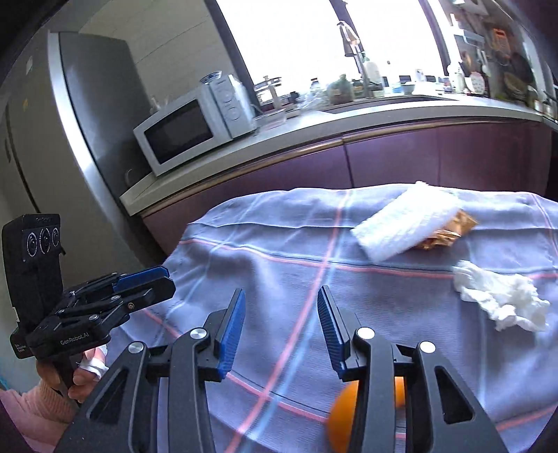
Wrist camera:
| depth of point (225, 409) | 13cm. |
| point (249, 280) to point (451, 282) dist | 22cm. |
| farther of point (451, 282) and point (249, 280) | Point (249, 280). |
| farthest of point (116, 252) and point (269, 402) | Point (116, 252). |
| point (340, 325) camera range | 8cm. |
